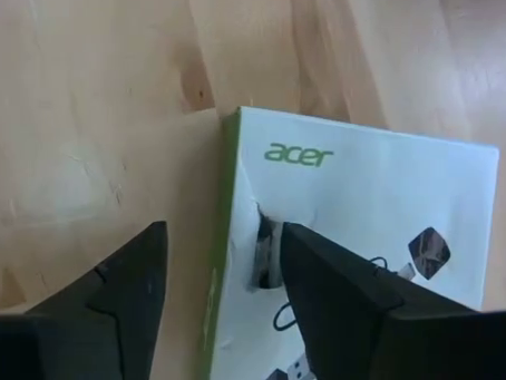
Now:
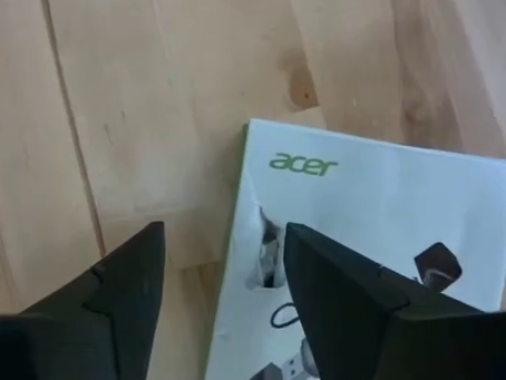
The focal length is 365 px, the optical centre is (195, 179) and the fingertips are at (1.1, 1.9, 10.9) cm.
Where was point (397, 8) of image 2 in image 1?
[295, 6]
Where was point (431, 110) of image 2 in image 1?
[327, 111]
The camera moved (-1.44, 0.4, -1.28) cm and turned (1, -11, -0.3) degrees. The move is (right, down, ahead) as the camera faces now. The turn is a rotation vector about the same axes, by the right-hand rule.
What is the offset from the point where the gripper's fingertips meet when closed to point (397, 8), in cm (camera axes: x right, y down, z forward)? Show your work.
Match in image 1: (295, 6)
Lens distortion: small
Corrected for the turn = (295, 6) rotated by (-1, 11, 0.3) degrees = (375, 2)
Shift in x = 375 - 397 = -22 px
Pixels from centre = 375 - 195 = 180 px
Depth = (focal length * move right - pixels from centre * move ahead) / shift = (365 * (-1.44) - 180 * (-1.28)) / (-22) = (-525.6 - (-230.4)) / (-22) = -295.2 / (-22) = 13.4 cm
Right of the camera = (x - centre x) * depth / focal length = (397 - 195) * 13.4 / 365 = 7.4 cm
Down from the camera = (y - centre y) * depth / focal length = (8 - 179) * 13.4 / 365 = -6.3 cm
Offset = (right, down, depth) - fingertips = (7.4, -6.3, 13.4) - (1.1, 1.9, 10.9) = (6.3, -8.2, 2.5) cm
Between the fingers? no
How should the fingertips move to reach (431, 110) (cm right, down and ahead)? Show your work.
Match in image 1: (327, 111)
Lens distortion: small, but the point shifts too little to triangulate reliably
Depth by eye ≈ 12.4 cm
Right of the camera = (x - centre x) * depth / focal length = (431 - 195) * 12.4 / 365 = 8.0 cm
Down from the camera = (y - centre y) * depth / focal length = (110 - 179) * 12.4 / 365 = -2.3 cm
Offset = (right, down, depth) - fingertips = (8.0, -2.3, 12.4) - (1.1, 1.9, 10.9) = (6.9, -4.2, 1.5) cm
Between the fingers? no
